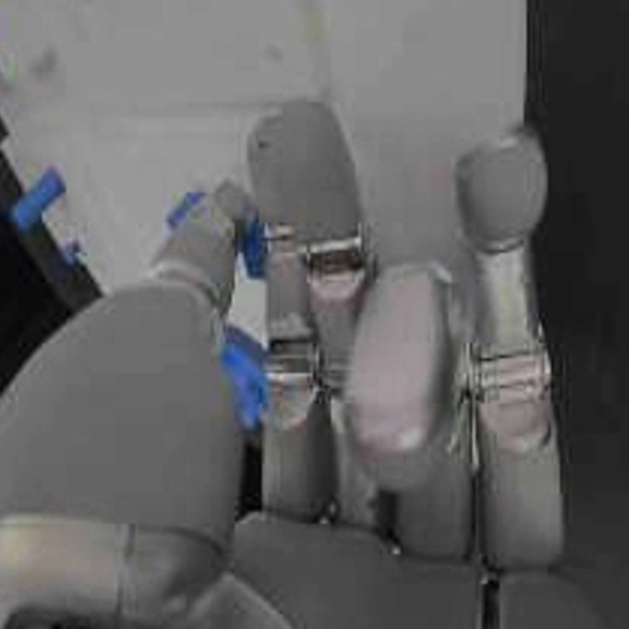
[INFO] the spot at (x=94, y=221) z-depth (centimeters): 27
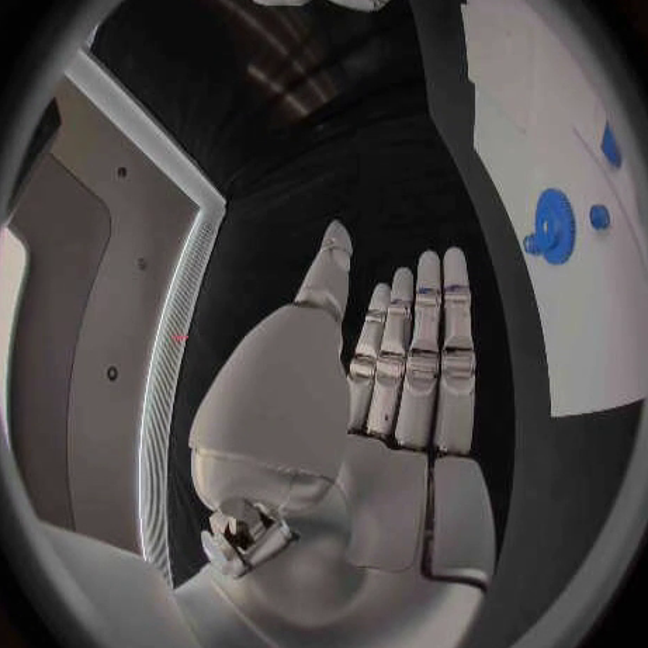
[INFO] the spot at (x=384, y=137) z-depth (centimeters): 89
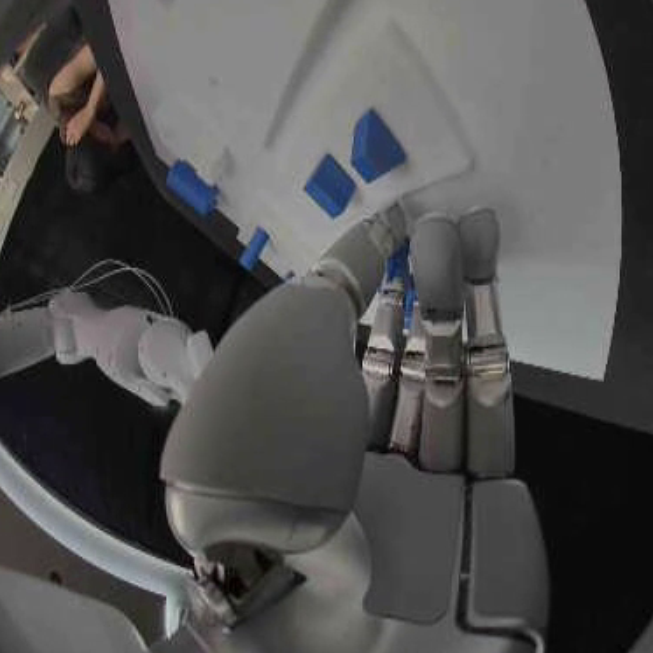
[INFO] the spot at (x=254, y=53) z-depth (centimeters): 8
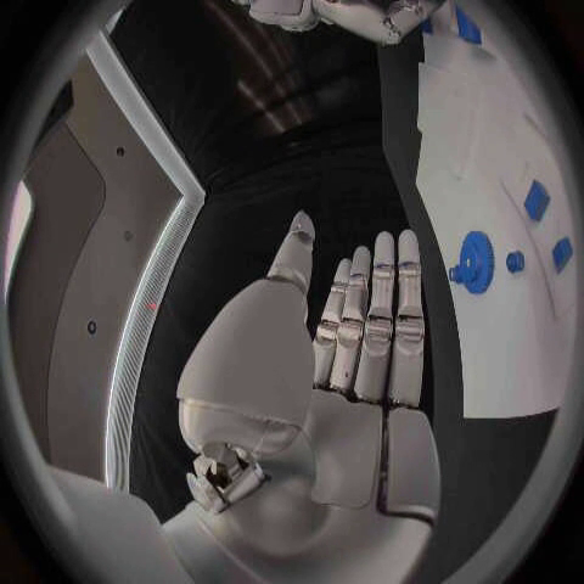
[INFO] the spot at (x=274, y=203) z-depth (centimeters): 109
